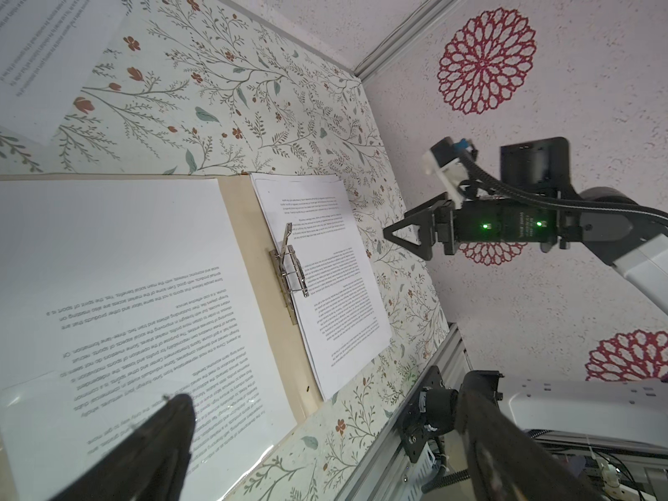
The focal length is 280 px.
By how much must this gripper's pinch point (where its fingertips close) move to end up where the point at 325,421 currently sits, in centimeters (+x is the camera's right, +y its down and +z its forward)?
(-1.0, 16.2, 28.0)

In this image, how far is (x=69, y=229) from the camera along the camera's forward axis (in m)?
0.23

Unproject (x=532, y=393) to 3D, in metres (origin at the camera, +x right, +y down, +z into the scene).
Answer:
(0.296, 0.199, 0.420)

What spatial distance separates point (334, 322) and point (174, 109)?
343mm

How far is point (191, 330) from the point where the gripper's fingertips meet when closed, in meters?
0.24

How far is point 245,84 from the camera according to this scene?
0.44 metres

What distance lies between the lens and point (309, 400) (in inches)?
14.29

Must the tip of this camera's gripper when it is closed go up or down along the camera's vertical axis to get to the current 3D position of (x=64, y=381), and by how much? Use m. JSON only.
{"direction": "down", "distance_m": 0.042}

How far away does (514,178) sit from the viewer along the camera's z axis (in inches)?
13.66

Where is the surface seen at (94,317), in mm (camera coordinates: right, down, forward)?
(-199, 52, 231)

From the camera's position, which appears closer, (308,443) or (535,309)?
(308,443)

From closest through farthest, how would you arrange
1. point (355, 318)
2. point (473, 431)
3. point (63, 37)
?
point (473, 431) < point (63, 37) < point (355, 318)

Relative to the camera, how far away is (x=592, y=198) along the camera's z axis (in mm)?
322

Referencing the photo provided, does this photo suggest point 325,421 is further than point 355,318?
No

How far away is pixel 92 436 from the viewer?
0.693 feet

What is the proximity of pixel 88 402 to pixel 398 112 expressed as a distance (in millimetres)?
858

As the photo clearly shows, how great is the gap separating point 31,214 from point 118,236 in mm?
58

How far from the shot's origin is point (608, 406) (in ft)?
1.19

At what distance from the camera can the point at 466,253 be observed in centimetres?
76.1

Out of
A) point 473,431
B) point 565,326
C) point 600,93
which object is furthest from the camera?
point 565,326

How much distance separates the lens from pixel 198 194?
0.33m

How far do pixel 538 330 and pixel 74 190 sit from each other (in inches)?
34.91

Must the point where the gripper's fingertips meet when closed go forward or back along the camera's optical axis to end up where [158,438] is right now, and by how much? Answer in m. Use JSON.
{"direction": "back", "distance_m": 0.023}

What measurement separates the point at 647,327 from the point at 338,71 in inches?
33.94

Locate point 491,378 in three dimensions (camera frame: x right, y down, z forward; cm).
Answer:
(26.5, 20.2, 47.7)

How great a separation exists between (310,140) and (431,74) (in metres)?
0.44

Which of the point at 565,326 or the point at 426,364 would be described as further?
the point at 565,326
